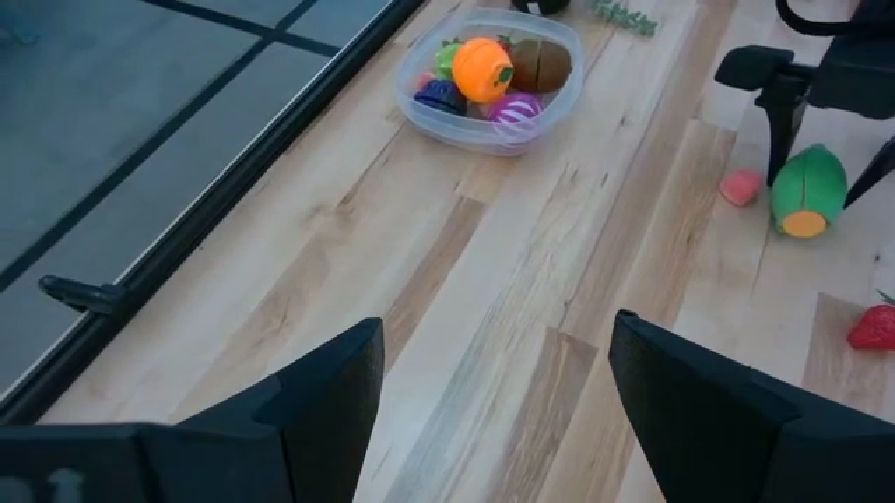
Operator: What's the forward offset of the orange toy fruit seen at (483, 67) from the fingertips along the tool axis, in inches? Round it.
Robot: Something like 13 inches.
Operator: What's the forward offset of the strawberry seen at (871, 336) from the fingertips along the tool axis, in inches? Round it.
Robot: Something like 7 inches.
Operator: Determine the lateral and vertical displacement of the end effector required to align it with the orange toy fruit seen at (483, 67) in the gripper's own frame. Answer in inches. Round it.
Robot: It's 1 inch right and 3 inches up in the gripper's frame.
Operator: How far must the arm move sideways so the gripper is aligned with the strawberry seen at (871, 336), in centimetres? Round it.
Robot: Around 28 centimetres right.
